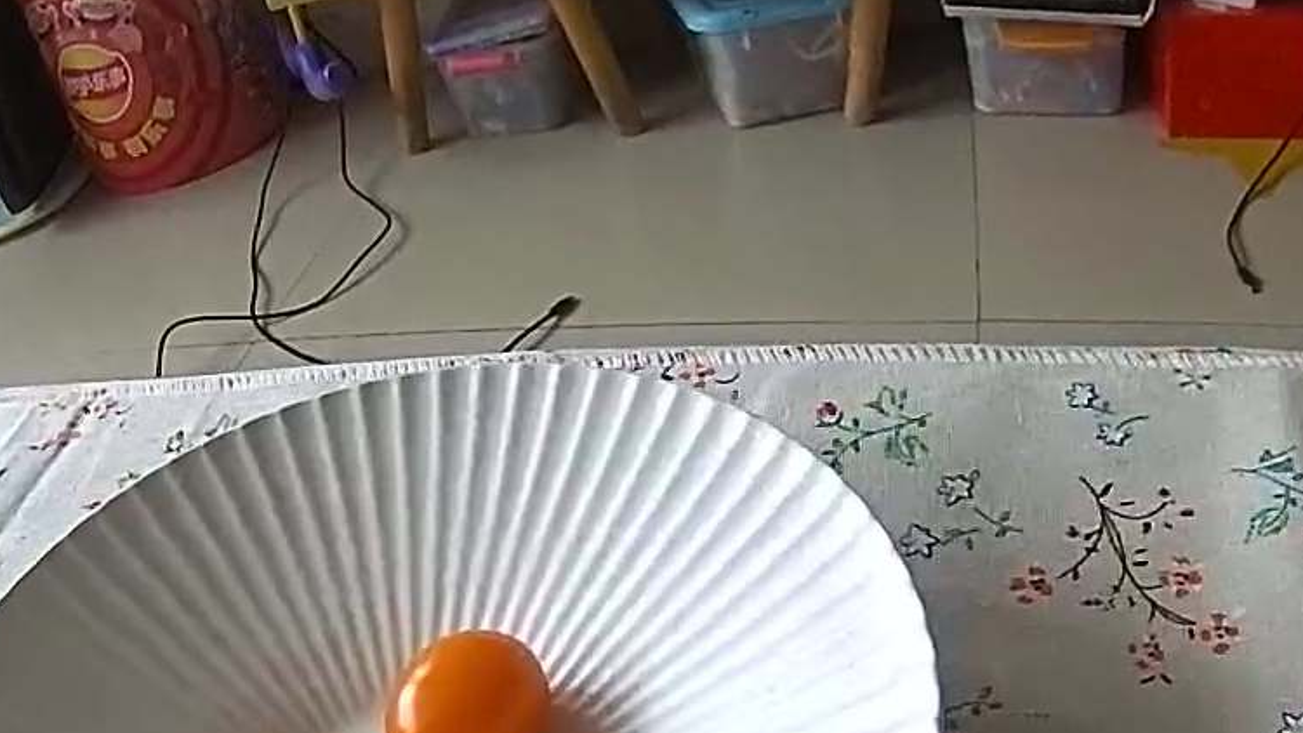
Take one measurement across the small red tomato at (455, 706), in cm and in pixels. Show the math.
Actual size ≈ 3.3 cm
Edge pixels: (384, 727), (546, 680)
Size in pixels = √((546 − 384)² + (727 − 680)²) = 169 px
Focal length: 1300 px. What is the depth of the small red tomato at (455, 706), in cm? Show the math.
Distance from the camera = focal length × actual size / size in pixels = 1300 × 3.3 / 169 = 25.4 cm
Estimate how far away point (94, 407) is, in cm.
41.6
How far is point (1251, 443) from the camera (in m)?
0.281
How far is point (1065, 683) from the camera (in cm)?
25.4
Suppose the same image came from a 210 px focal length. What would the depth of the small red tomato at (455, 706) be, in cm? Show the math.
Distance from the camera = focal length × actual size / size in pixels = 210 × 3.3 / 169 = 4.1 cm
